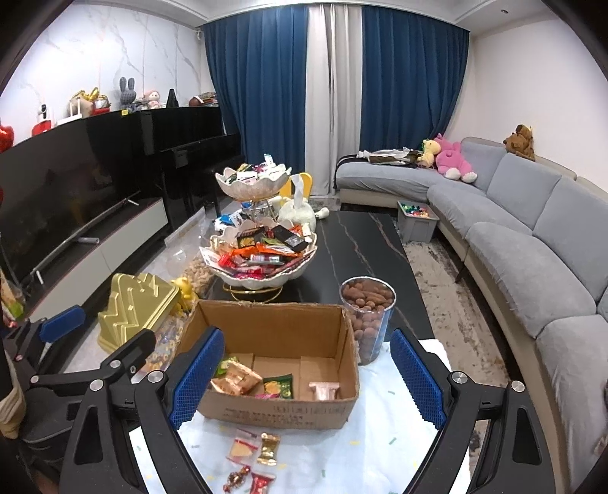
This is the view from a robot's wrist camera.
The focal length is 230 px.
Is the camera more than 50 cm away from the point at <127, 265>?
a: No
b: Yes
b: Yes
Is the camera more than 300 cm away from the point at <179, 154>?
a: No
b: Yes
a: No
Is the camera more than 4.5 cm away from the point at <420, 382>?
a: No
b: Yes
b: Yes
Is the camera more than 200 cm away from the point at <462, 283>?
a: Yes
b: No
b: No
